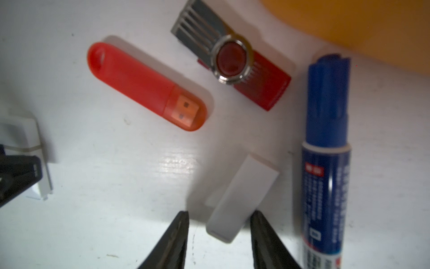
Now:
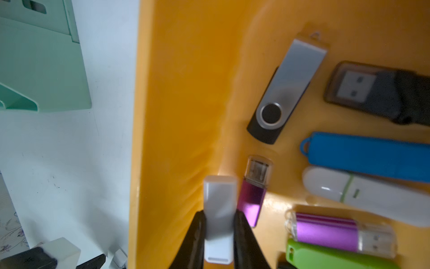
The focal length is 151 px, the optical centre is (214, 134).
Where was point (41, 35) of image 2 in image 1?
out of view
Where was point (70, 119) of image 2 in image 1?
out of view
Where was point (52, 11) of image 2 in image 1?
out of view
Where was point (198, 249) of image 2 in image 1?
on the gripper
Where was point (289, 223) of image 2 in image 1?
out of view
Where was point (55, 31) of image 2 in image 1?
out of view
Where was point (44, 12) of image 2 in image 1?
out of view
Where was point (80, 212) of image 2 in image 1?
out of view
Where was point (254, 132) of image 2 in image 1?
moved
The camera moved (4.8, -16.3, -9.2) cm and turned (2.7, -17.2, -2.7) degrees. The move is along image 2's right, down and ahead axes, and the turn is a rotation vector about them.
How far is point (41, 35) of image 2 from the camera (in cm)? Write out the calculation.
In image 1: out of view, so can't triangulate
Depth by eye: about 13.0 cm
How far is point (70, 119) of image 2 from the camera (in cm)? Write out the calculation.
In image 1: out of view, so can't triangulate
Depth by eye: about 19.7 cm
